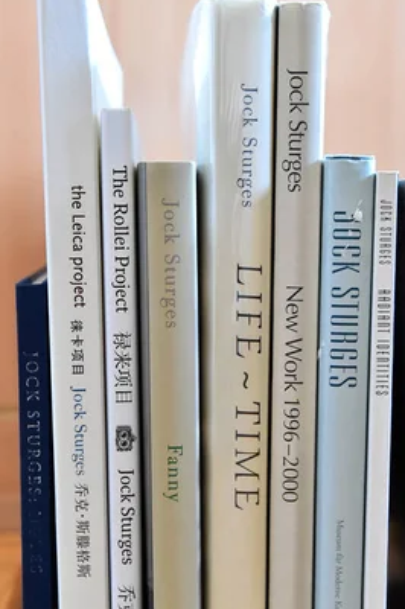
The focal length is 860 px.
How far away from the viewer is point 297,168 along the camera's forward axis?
0.46 meters

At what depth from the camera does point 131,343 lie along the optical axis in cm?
46

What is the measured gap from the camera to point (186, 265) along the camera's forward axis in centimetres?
46

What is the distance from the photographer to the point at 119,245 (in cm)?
46

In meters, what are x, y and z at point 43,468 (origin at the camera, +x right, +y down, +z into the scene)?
(-0.09, 0.09, 0.48)

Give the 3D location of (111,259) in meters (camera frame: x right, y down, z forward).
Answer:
(-0.05, -0.02, 0.46)

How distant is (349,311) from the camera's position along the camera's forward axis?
1.50ft

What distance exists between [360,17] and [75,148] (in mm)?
452

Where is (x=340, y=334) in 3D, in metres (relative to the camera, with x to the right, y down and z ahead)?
(0.07, 0.02, 0.46)

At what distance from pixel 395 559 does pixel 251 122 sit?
28 centimetres

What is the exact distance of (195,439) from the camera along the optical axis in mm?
461

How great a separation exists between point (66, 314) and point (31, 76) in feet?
1.33

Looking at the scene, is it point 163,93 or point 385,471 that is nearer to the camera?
point 385,471

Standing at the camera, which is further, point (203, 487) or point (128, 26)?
point (128, 26)

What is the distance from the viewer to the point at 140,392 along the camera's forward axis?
0.47m

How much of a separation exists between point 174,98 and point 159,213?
1.25 ft

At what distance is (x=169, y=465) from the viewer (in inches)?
18.1

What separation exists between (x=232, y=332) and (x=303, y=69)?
14 centimetres

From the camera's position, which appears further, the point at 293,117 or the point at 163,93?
the point at 163,93

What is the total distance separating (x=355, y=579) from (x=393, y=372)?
12 centimetres

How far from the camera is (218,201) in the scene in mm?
457
